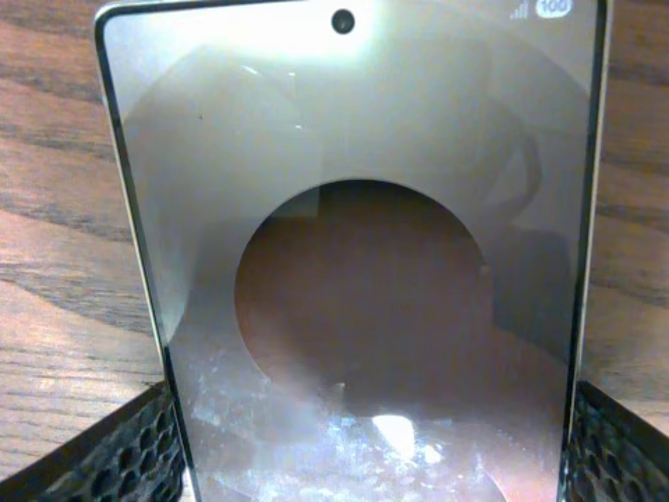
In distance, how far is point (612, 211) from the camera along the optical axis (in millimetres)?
79

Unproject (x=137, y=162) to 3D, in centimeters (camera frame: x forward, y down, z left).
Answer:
(7.4, -1.4, 3.1)

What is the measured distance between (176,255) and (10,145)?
0.036 metres

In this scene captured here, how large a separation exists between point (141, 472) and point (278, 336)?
3.5cm

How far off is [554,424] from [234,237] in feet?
0.221

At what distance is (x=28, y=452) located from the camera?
4.10 inches

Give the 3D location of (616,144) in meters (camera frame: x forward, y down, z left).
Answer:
(0.075, -0.019, -0.049)

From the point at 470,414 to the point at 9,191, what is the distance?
94 millimetres

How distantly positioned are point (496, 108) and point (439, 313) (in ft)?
0.113

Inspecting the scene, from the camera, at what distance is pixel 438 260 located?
7.4 centimetres

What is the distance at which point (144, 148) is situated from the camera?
0.239 feet

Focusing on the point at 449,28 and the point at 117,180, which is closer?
the point at 449,28

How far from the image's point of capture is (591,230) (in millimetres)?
80

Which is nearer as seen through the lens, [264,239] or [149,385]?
[264,239]

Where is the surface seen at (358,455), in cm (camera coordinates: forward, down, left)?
(8.8, 4.0, -0.5)

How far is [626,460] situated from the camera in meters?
0.073

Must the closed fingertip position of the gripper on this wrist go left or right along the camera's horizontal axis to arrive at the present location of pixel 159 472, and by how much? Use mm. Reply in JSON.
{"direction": "left", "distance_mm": 39}

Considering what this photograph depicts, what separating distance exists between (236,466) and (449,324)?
52 millimetres

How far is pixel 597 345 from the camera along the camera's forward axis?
0.285 ft

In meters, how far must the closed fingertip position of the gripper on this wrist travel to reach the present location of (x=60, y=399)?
0.064

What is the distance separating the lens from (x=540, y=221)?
7.0 centimetres

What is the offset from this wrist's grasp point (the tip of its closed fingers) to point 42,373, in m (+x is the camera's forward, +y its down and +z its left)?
(0.003, -0.008, 0.066)

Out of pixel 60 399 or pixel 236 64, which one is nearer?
pixel 236 64

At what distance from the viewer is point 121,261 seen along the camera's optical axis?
89mm
